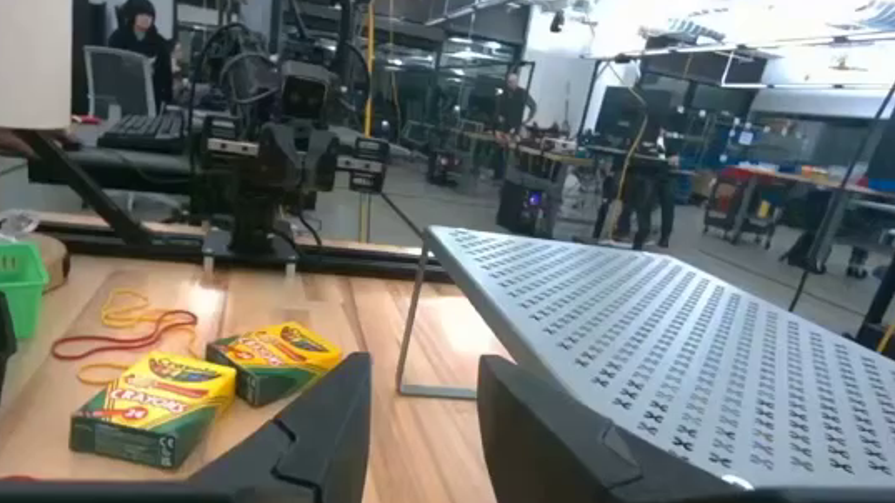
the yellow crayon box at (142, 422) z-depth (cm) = 34.3
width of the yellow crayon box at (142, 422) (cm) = 8.1
